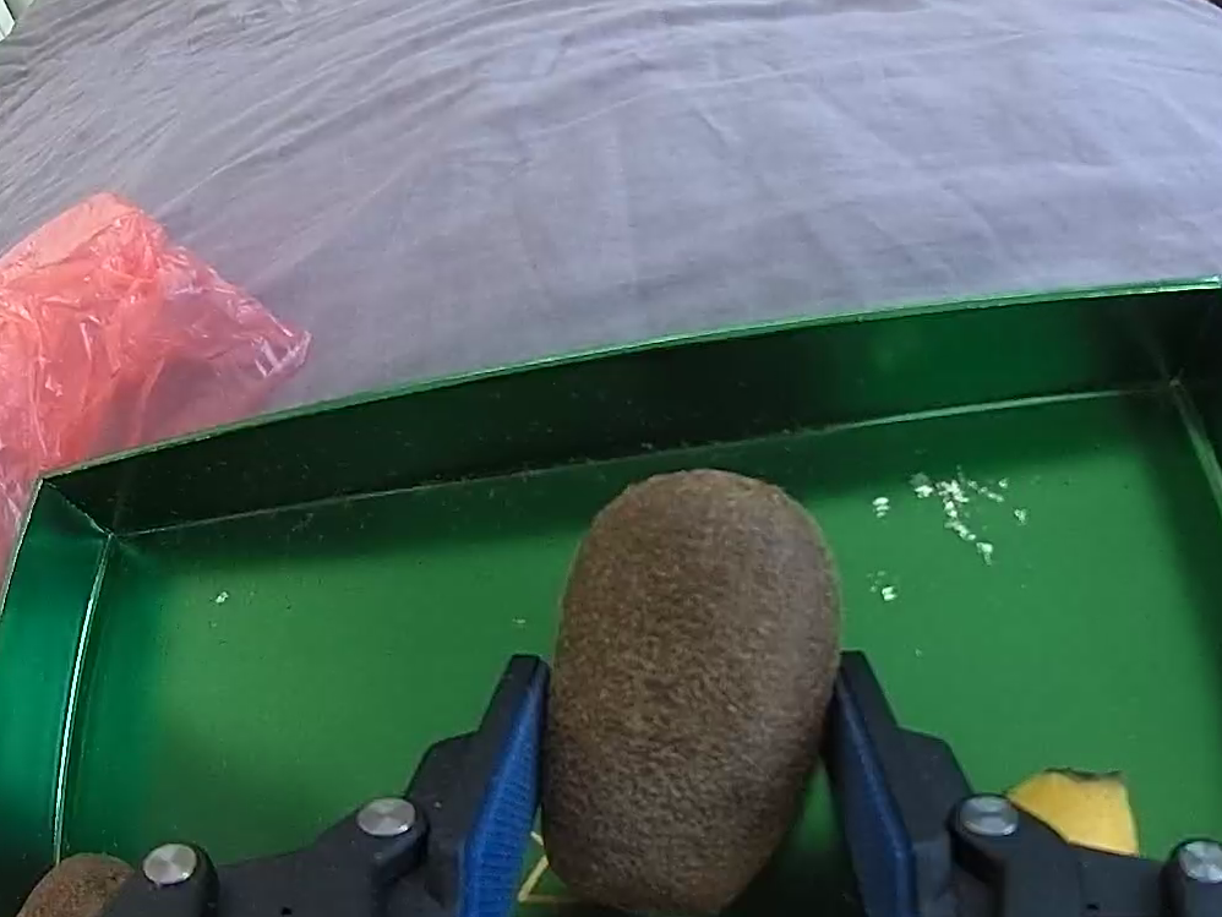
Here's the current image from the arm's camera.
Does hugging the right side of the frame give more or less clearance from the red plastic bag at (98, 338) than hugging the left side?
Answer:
more
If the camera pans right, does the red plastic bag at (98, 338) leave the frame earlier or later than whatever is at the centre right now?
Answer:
earlier
